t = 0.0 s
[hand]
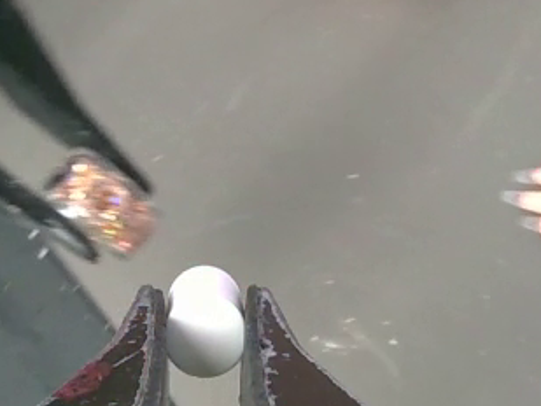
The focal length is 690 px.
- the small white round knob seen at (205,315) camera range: 12 centimetres
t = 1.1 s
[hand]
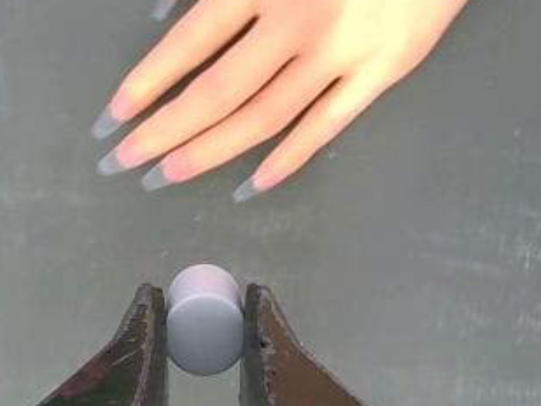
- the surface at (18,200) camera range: 28 centimetres
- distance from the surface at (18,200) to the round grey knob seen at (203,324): 18 centimetres
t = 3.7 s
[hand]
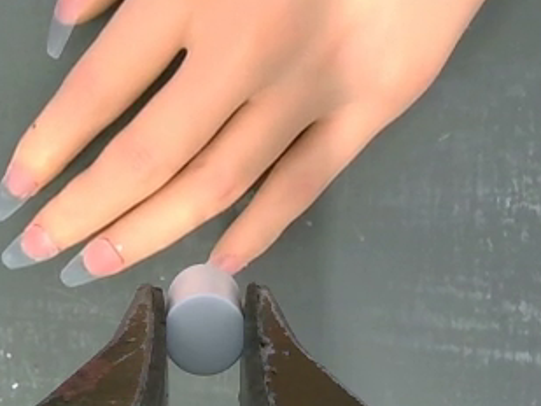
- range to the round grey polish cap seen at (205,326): 13 centimetres
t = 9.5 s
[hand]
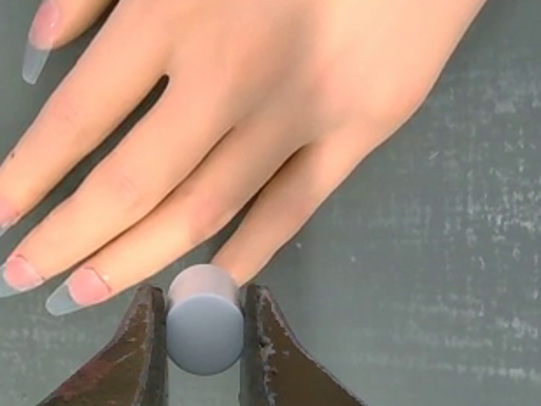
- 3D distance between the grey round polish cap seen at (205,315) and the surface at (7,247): 9 centimetres
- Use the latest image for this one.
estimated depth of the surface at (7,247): 19 centimetres
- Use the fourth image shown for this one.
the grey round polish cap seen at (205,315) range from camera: 13 centimetres
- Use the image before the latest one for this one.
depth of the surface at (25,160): 19 centimetres
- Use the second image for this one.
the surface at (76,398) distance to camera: 9 centimetres
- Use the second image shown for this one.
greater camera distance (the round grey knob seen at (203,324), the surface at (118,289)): the surface at (118,289)
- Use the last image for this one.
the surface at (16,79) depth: 19 centimetres
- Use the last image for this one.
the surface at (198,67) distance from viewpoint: 15 centimetres
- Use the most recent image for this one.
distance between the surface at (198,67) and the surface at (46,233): 6 centimetres
